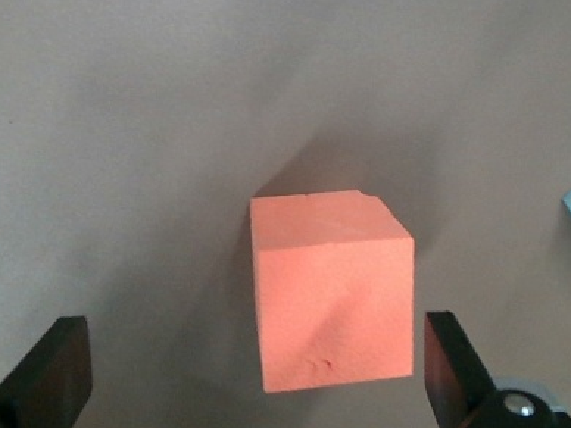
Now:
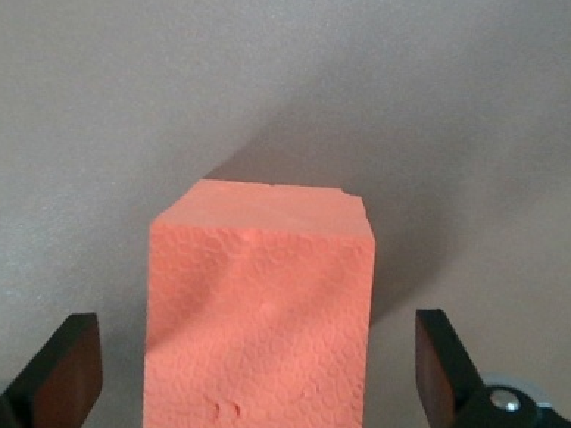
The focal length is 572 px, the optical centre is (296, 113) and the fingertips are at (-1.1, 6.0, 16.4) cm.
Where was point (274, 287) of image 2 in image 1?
[346, 279]
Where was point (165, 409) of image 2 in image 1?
[278, 373]
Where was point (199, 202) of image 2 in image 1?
[272, 223]
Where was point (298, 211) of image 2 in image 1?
[344, 219]
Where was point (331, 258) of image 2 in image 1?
[383, 254]
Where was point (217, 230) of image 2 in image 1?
[303, 247]
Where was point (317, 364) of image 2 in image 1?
[380, 325]
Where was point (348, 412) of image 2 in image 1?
[403, 352]
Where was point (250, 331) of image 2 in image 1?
[333, 311]
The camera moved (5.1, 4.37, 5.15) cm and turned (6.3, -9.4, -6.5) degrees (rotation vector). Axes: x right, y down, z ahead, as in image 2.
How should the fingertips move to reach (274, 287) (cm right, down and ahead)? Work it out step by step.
In image 1: (346, 279)
Lens distortion: small
Corrected for the turn = (346, 279) rotated by (-6.3, 9.4, 6.5) degrees = (422, 366)
Shift in x = 422 − 274 = 148 px
Pixels from centre = 422 − 296 = 126 px
Depth = (focal length × move right − pixels from centre × move ahead) / shift = (572 × 5.1 − 126 × 5.15) / 148 = (2917.2 − 648.9) / 148 = 2268.3 / 148 = 15.3 cm
Right of the camera = (x − centre x) × depth / focal length = (274 − 296) × 15.3 / 572 = -0.6 cm
Down from the camera = (y − centre y) × depth / focal length = (287 − 113) × 15.3 / 572 = 4.7 cm
From the fingertips = (right, down, depth) − fingertips = (-0.6, 4.7, 15.3) − (-1.1, 6.0, 16.4) = (0.5, -1.3, -1.1) cm
Between the fingers? maybe
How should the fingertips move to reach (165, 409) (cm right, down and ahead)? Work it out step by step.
In image 1: (278, 373)
Lens distortion: small
Corrected for the turn = (278, 373) rotated by (-6.3, 9.4, 6.5) degrees = (339, 456)
Shift in x = 339 − 165 = 174 px
Pixels from centre = 339 − 296 = 43 px
Depth = (focal length × move right − pixels from centre × move ahead) / shift = (572 × 5.1 − 43 × 5.15) / 174 = (2917.2 − 221.45) / 174 = 2695.75 / 174 = 15.5 cm
Right of the camera = (x − centre x) × depth / focal length = (165 − 296) × 15.5 / 572 = -3.5 cm
Down from the camera = (y − centre y) × depth / focal length = (409 − 113) × 15.5 / 572 = 8.0 cm
From the fingertips = (right, down, depth) − fingertips = (-3.5, 8.0, 15.5) − (-1.1, 6.0, 16.4) = (-2.4, 2.0, -0.9) cm
Between the fingers? no
